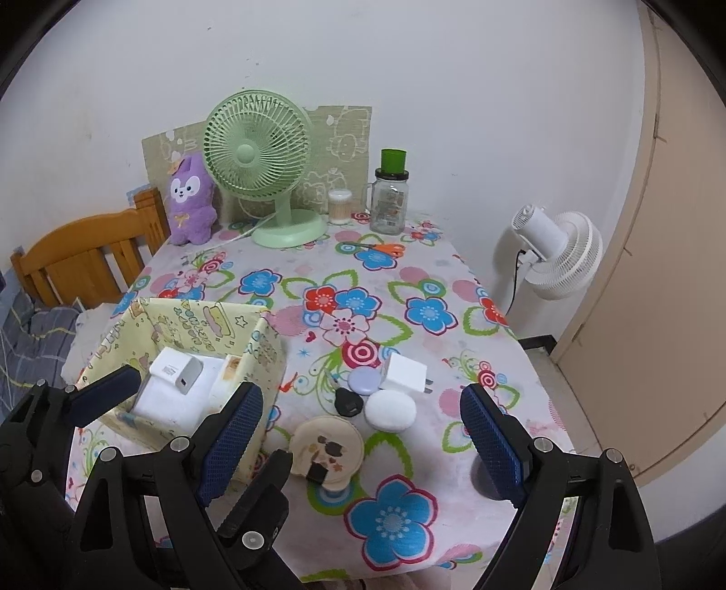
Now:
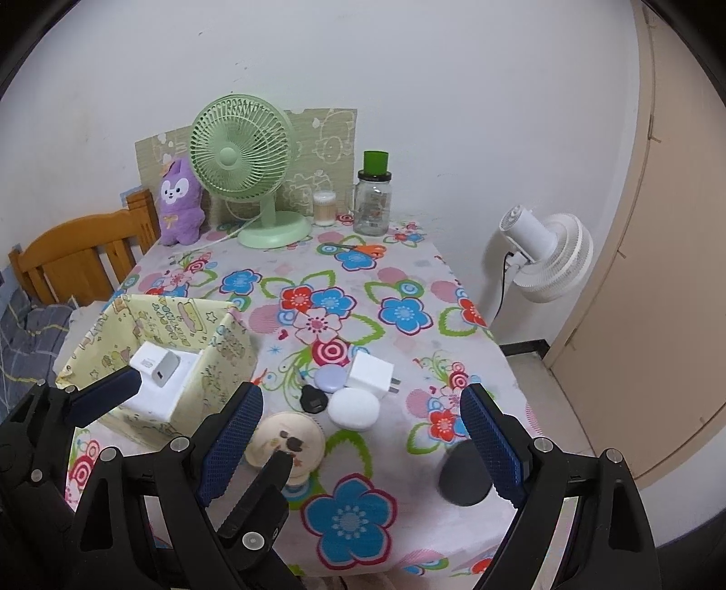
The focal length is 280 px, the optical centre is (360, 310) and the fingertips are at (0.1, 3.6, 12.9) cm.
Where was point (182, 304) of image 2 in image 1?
[208, 308]
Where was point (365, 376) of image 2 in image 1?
[399, 377]
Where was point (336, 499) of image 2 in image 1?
[378, 501]
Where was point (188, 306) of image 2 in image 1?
[215, 310]
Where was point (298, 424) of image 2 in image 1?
[335, 428]
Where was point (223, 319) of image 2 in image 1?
[257, 324]
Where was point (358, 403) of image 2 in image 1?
[394, 405]
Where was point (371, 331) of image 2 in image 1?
[399, 332]
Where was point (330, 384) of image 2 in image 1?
[364, 387]
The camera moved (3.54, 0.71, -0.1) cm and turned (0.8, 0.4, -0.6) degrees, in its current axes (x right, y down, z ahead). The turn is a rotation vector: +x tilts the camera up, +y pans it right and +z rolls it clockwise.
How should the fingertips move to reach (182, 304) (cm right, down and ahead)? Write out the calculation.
Match in image 1: (208, 308)
Lens distortion: too large to triangulate
Depth by eye: about 27.1 cm
Right of the camera: about -20.2 cm
Down from the camera: about -0.7 cm
From the fingertips = (right, down, depth) - fingertips = (-20.2, -0.7, 27.1) - (0.1, 3.6, 12.9) = (-20.3, -4.3, 14.2) cm
Between the fingers? no
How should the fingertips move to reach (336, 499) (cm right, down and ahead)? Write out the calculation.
Match in image 1: (378, 501)
Lens distortion: too large to triangulate
Depth by eye: about 21.4 cm
Right of the camera: about -2.2 cm
Down from the camera: about 17.2 cm
From the fingertips = (right, down, depth) - fingertips = (-2.2, 17.2, 21.4) - (0.1, 3.6, 12.9) = (-2.3, 13.6, 8.5) cm
Between the fingers? no
